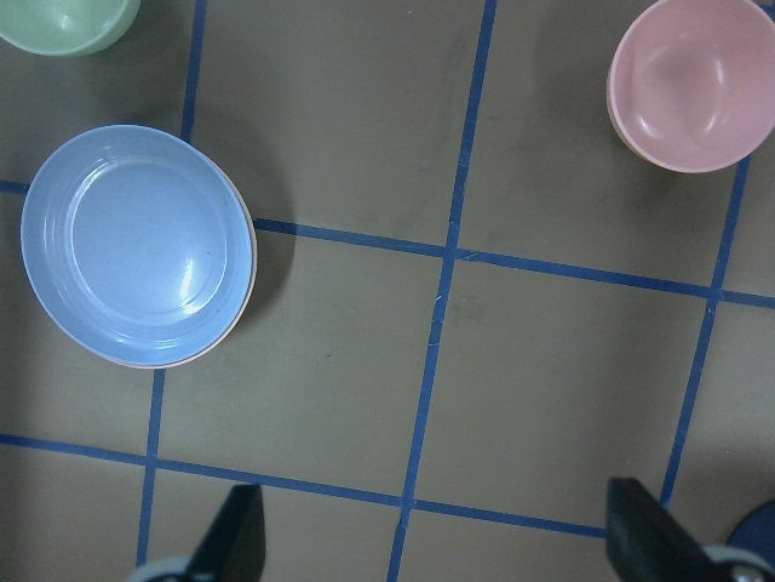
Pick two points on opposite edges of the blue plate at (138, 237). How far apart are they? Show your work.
Actual size ≈ 20.3 cm
Opposite edges: (138, 126), (138, 366)
Size in pixels = 366 - 126 = 240 px
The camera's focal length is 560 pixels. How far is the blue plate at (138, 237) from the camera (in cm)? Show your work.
Distance from the camera = focal length × actual size / size in pixels = 560 × 20.3 / 240 = 47.4 cm
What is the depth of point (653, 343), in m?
0.510
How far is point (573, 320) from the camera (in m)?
0.510
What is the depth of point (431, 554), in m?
0.545
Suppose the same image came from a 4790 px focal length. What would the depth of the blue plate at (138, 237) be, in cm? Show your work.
Distance from the camera = focal length × actual size / size in pixels = 4790 × 20.3 / 240 = 405.2 cm
